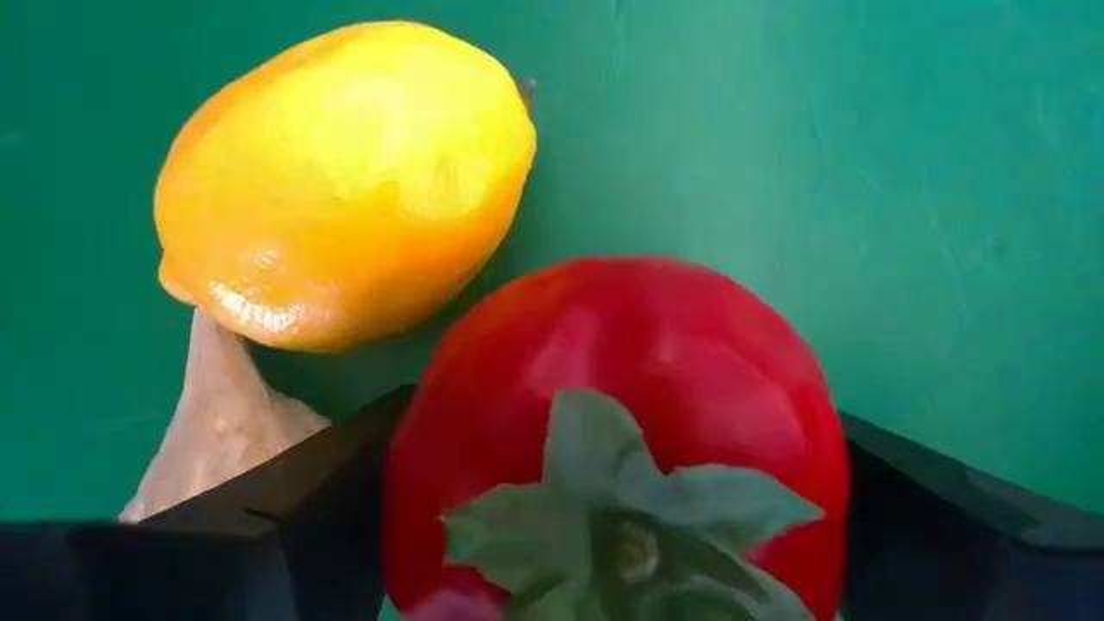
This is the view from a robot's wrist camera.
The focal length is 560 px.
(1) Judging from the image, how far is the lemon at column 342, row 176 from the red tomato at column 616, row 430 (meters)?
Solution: 0.057
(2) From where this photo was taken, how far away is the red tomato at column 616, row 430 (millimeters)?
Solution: 60
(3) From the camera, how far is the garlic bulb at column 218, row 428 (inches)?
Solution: 4.0
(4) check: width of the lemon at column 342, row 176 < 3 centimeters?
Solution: No.
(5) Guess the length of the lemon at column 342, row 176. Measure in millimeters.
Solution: 72
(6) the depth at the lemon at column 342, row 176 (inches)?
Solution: 3.3
